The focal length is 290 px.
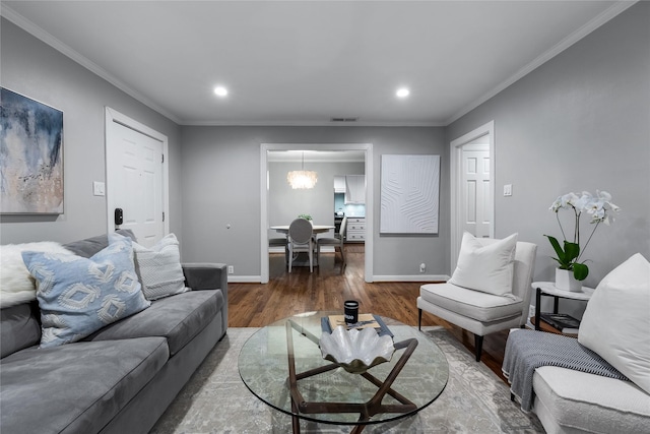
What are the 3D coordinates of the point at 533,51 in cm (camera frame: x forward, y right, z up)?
(232, 169, 134)

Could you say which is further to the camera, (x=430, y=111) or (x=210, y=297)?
(x=430, y=111)

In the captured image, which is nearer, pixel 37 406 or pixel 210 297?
pixel 37 406

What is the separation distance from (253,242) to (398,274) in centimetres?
221

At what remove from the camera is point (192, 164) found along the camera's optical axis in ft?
13.6

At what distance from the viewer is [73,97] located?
7.55 ft

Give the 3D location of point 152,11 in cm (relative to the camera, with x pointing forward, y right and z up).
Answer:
(184, -111, 132)

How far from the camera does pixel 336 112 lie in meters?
3.76

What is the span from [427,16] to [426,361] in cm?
209

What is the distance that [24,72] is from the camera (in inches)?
75.3

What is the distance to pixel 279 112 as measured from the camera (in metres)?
3.76

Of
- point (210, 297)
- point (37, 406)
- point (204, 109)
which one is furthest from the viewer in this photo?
point (204, 109)

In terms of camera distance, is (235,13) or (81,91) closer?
(235,13)

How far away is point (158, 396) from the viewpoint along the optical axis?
4.60ft

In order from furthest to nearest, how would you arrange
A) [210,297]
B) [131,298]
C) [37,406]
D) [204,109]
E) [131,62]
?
[204,109]
[131,62]
[210,297]
[131,298]
[37,406]

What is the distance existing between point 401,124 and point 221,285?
329 centimetres

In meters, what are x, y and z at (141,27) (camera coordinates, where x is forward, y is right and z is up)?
(2.01, -1.29, 1.33)

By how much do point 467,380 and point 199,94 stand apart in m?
3.58

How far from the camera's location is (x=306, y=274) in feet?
15.9

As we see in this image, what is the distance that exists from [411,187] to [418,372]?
325 centimetres

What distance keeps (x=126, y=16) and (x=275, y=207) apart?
20.1ft

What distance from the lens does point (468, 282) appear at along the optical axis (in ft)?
7.61

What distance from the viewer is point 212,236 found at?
4.18m
